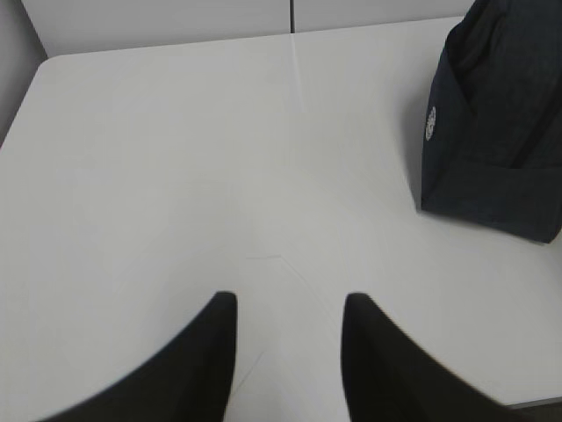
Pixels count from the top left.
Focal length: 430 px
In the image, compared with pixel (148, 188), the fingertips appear lower.
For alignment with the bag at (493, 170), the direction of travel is right.
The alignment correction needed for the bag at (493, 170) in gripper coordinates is 0.185 m right and 0.045 m down.
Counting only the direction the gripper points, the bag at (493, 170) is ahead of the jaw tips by 0.270 m.
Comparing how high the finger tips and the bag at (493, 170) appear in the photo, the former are lower.
